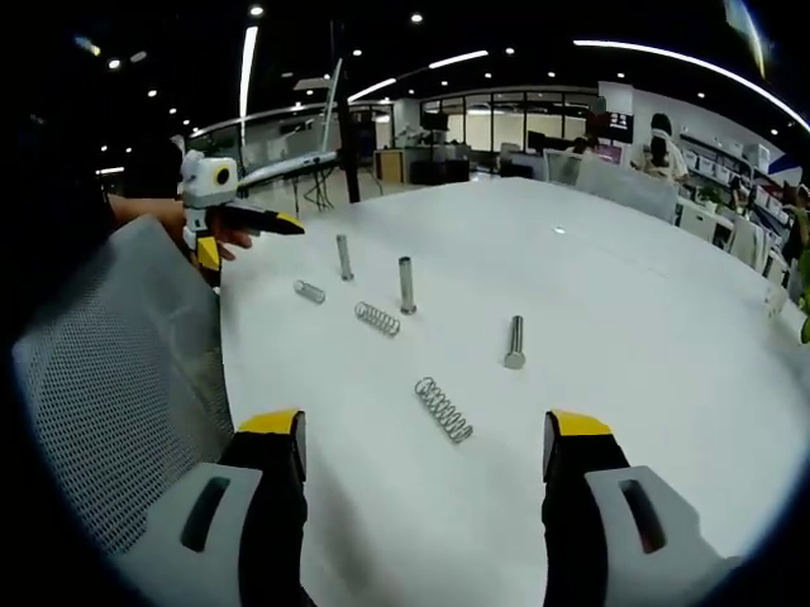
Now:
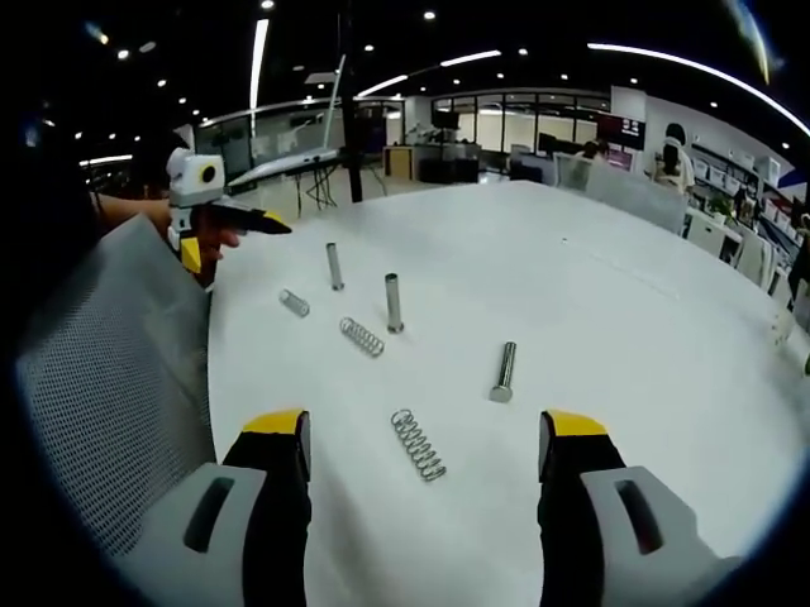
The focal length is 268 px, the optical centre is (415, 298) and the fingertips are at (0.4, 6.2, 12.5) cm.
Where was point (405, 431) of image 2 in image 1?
[430, 398]
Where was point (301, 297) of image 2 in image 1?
[317, 286]
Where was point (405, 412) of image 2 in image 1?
[428, 380]
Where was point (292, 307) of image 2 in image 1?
[308, 296]
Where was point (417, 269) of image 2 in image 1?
[422, 259]
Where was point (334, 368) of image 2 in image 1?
[353, 348]
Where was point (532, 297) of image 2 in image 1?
[532, 279]
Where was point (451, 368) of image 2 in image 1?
[464, 341]
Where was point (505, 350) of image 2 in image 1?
[513, 322]
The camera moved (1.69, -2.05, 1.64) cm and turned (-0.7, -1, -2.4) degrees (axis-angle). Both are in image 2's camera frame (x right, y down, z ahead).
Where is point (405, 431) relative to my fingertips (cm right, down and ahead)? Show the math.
Same point in image 1: (430, 398)
Lens distortion: too large to triangulate
Estimated depth: about 16.8 cm
Right of the camera: about -0.6 cm
Down from the camera: about 9.2 cm
From the fingertips = (right, down, depth) - fingertips = (-0.6, 9.2, 16.8) - (0.4, 6.2, 12.5) = (-1.0, 3.0, 4.3) cm
Between the fingers? no
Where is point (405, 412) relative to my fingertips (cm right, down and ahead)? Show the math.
Same point in image 1: (428, 380)
Lens distortion: too large to triangulate
Estimated depth: about 18.1 cm
Right of the camera: about -0.7 cm
Down from the camera: about 8.3 cm
From the fingertips = (right, down, depth) - fingertips = (-0.7, 8.3, 18.1) - (0.4, 6.2, 12.5) = (-1.1, 2.1, 5.6) cm
Between the fingers? no
